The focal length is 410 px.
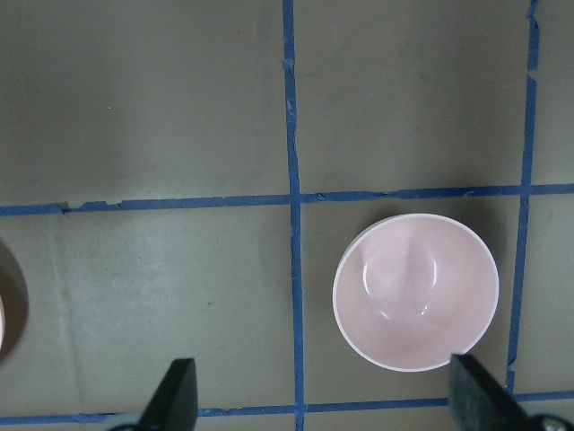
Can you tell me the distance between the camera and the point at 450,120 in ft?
1.34

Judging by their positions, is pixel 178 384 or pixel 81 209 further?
pixel 81 209

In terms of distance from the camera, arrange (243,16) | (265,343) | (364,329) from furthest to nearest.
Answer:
(265,343) → (364,329) → (243,16)

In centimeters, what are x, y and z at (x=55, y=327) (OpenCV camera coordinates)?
(-25.2, 12.2, 44.0)

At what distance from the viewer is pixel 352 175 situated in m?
0.42

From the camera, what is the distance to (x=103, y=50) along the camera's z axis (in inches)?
15.36

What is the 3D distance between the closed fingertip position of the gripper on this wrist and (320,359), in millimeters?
314

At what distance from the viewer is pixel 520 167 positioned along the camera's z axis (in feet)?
1.38

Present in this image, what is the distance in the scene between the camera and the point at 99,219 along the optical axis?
419 millimetres

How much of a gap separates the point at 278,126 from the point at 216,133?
0.06 metres

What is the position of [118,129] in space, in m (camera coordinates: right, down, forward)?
(-0.169, -0.081, 0.404)

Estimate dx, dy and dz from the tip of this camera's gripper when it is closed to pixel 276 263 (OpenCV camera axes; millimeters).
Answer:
(-27, -7, 273)

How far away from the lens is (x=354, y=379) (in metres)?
0.46

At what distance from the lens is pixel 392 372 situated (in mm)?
464

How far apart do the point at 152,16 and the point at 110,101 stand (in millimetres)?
89

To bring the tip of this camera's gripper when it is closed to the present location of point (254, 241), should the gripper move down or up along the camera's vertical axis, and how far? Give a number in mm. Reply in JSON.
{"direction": "up", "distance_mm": 30}

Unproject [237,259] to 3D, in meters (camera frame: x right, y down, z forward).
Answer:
(-0.057, 0.048, 0.430)

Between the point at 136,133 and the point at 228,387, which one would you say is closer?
the point at 136,133

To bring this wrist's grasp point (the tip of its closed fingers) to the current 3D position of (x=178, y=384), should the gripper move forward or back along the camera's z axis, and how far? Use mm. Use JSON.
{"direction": "back", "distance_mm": 34}

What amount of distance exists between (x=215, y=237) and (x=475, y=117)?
287mm

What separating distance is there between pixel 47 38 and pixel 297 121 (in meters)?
0.25

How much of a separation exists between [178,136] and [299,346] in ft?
0.83

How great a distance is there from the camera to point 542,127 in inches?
16.26

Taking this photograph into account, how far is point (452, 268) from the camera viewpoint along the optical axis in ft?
1.38

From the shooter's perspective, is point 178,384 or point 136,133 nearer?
point 178,384

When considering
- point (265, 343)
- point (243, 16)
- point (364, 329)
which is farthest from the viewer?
point (265, 343)

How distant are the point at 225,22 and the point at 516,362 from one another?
0.47 meters
